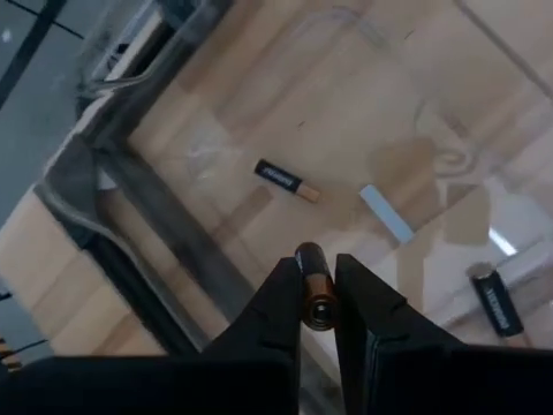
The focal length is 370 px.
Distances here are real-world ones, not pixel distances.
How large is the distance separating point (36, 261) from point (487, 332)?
332mm

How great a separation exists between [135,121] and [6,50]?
1.493 m

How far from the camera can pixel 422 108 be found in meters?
0.204

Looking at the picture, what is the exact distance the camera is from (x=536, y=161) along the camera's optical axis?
0.192 meters

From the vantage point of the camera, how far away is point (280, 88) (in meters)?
0.226

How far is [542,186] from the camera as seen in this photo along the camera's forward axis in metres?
0.192

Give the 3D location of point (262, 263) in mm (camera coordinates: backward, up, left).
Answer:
(-243, -36, 9)

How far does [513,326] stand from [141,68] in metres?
0.256

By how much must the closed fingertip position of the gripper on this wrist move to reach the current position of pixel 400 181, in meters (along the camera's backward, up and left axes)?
(-0.102, 0.035, -0.062)

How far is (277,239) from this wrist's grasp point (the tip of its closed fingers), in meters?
0.128

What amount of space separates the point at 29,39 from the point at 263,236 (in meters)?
1.498

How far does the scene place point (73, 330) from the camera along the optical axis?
0.987 ft

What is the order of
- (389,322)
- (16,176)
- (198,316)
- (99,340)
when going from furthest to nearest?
(16,176), (99,340), (198,316), (389,322)

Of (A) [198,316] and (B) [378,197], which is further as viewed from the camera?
(A) [198,316]

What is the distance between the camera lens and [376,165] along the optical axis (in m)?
0.215

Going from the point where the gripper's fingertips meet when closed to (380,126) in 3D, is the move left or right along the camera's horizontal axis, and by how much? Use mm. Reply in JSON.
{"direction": "right", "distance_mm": 51}

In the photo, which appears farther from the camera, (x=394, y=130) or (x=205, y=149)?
(x=205, y=149)

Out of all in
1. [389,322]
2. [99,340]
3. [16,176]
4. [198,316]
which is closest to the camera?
[389,322]

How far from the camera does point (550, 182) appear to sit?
0.626 ft

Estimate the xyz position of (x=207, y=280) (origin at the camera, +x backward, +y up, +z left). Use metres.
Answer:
(-0.245, -0.048, 0.045)

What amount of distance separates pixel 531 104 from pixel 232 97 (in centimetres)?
16.4

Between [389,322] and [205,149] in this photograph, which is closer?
[389,322]

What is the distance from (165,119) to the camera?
251mm

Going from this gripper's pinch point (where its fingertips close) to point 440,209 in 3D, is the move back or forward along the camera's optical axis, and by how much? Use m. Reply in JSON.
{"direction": "forward", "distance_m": 0.098}

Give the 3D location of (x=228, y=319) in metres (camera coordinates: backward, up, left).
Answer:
(-0.244, -0.074, 0.032)

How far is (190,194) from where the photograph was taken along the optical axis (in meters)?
0.253

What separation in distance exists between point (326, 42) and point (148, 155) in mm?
139
